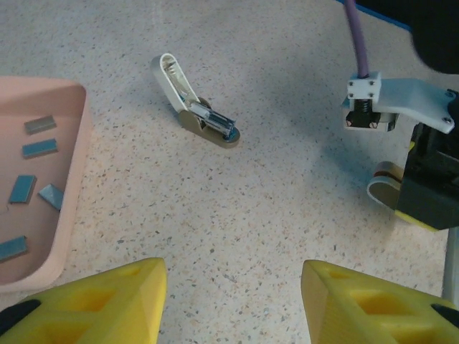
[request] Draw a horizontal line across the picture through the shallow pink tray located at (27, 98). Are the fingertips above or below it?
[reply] below
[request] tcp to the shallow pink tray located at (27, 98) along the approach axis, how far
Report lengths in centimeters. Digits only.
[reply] 19.4
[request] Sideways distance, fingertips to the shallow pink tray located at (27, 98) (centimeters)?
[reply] left by 19.7
